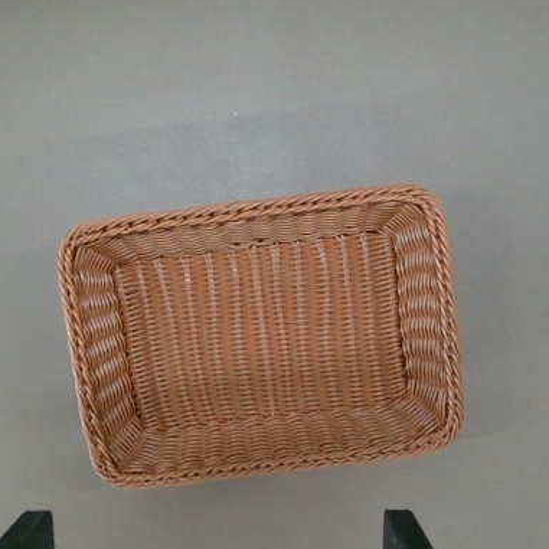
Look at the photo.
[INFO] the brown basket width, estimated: 0.331 m.
